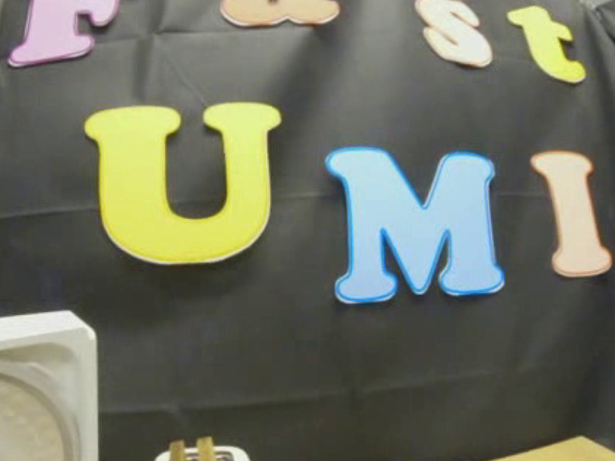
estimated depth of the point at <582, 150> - 993 millimeters.
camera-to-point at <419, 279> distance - 860 millimeters.
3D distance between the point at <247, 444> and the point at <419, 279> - 475 millimeters.
